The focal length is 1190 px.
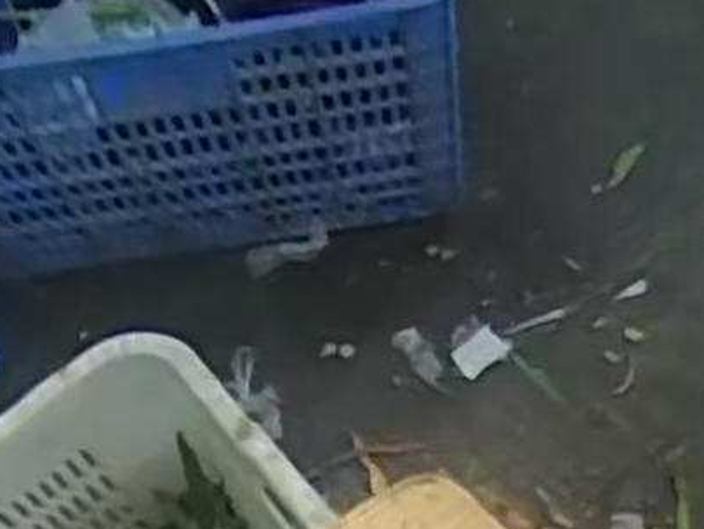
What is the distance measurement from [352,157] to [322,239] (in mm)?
149

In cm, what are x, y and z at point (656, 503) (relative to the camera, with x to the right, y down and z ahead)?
(30.4, 23.9, 117.4)

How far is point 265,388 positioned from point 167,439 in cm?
18.2

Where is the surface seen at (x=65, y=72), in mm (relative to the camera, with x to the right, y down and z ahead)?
(-272, -183, 1142)

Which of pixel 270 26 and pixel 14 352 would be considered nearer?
pixel 270 26

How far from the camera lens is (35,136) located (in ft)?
4.030

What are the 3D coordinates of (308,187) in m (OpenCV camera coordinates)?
(-0.049, -0.088, 1.347)

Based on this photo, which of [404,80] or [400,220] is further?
[400,220]

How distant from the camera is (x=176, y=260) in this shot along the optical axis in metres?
1.414

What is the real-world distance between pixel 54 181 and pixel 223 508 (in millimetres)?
409

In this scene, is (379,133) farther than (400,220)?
No

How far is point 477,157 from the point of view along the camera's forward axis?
1.399 meters

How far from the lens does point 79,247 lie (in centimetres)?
137.7

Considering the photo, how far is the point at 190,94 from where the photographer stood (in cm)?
120.4

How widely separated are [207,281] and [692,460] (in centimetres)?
60.5

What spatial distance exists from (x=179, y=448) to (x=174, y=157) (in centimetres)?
32.6

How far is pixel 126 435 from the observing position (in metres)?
1.074

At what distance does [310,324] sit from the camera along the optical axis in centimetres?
148.8

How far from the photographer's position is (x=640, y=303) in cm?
128.6

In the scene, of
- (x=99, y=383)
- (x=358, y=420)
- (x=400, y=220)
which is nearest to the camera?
(x=99, y=383)

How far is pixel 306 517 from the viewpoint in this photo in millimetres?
906

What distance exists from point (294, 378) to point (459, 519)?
86.0 centimetres

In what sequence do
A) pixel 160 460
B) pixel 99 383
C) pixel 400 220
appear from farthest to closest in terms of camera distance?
pixel 400 220 → pixel 160 460 → pixel 99 383
